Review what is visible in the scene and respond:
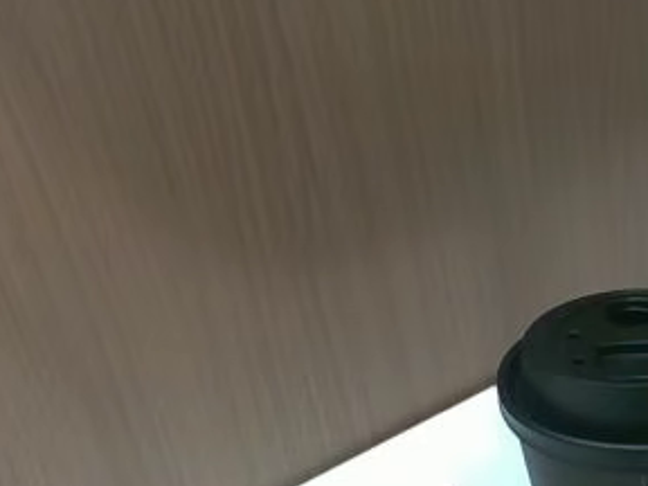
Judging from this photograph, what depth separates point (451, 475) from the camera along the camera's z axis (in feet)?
1.411

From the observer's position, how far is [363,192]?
1.412ft

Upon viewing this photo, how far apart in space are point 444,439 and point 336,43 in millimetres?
204

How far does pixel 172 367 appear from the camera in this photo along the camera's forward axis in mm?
394

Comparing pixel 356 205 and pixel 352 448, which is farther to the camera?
pixel 352 448

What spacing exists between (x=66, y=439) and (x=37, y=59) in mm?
160

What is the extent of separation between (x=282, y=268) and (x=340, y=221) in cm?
3.7

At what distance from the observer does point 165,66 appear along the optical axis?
0.367m

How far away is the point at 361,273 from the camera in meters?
0.439

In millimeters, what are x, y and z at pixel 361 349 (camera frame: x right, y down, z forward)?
(18, 54, 449)

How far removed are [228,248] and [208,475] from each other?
4.37 inches

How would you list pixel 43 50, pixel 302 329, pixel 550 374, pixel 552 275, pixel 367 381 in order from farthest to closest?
pixel 552 275, pixel 367 381, pixel 302 329, pixel 43 50, pixel 550 374

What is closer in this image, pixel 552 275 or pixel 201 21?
pixel 201 21

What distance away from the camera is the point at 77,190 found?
0.356m

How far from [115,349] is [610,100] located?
297 mm

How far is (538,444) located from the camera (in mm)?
280

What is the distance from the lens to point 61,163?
0.351 meters

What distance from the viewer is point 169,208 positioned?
0.379 metres

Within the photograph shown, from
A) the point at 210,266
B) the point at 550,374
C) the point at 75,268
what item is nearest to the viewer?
the point at 550,374

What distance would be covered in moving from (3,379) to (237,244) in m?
0.118

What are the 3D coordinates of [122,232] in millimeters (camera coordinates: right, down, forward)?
(-85, -4, 370)

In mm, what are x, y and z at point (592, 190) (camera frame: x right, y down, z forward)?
(146, -27, 509)

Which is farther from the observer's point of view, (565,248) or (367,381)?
(565,248)
